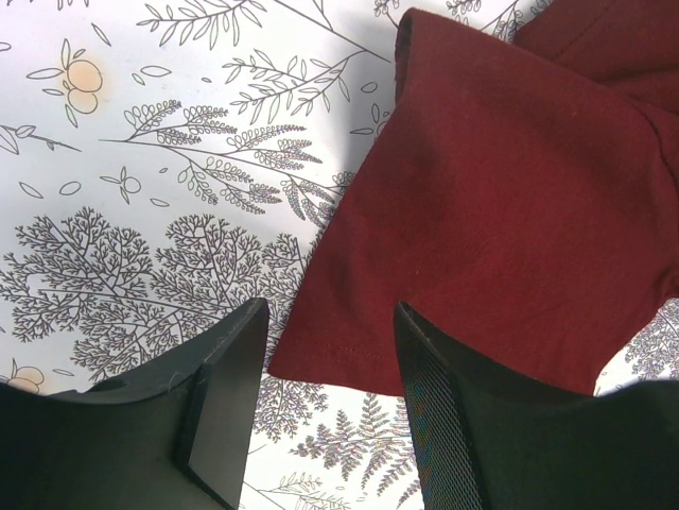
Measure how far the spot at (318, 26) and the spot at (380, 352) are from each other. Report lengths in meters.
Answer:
Approximately 0.139 meters.
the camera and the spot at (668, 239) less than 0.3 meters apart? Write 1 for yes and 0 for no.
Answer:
1
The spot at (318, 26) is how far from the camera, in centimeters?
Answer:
14.4 centimeters.
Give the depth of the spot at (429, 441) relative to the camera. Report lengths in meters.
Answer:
0.091 meters.
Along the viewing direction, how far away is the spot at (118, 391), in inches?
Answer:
The camera is 2.6 inches from the spot at (118, 391).
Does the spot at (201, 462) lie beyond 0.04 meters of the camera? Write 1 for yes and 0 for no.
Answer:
1
